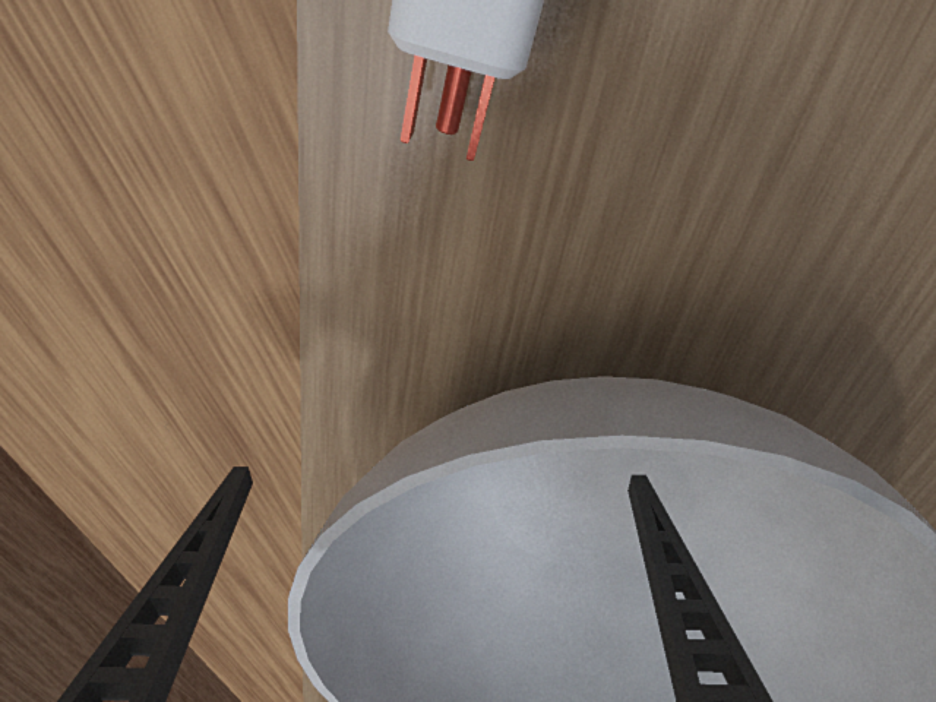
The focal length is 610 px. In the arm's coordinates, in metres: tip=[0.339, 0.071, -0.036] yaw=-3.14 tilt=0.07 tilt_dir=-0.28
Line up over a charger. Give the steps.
Charger: at (464, 44)
Where the gripper would land: (447, 432)
Offset right in the picture: about 0.006 m
Offset up in the picture: about 0.094 m
Picture right, in the arm's axes = (cos(yaw), sin(yaw)) = (cos(-3.14), sin(-3.14)) = (-1.000, -0.002)
Picture up, in the arm's axes = (-sin(yaw), cos(yaw)) = (0.002, -1.000)
Move = offset right * picture right + offset up * picture up = 0.006 * (-1.000, -0.002) + 0.094 * (0.002, -1.000) = (-0.006, -0.094) m
Target = tip + move = (0.339, 0.071) + (-0.006, -0.094) = (0.333, -0.023) m
Distance to move = sqrt((-0.006)^2 + (-0.094)^2) = 0.094 m
Lined up before moving (within 0.02 m)? 0.094 >= 0.02, so no
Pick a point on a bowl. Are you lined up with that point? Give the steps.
Bowl: at (569, 565)
Where the gripper would land: (447, 432)
Offset right in the picture: about 0.039 m
Offset up in the picture: about -0.074 m
Picture right, in the arm's axes = (cos(yaw), sin(yaw)) = (cos(-3.14), sin(-3.14)) = (-1.000, -0.002)
Picture up, in the arm's axes = (-sin(yaw), cos(yaw)) = (0.002, -1.000)
Move = offset right * picture right + offset up * picture up = 0.039 * (-1.000, -0.002) + (-0.074) * (0.002, -1.000) = (-0.039, 0.074) m
Target = tip + move = (0.339, 0.071) + (-0.039, 0.074) = (0.300, 0.145) m
Distance to move = sqrt((-0.039)^2 + 0.074^2) = 0.084 m
Lined up (within 0.02 m)? 0.084 >= 0.02, so no
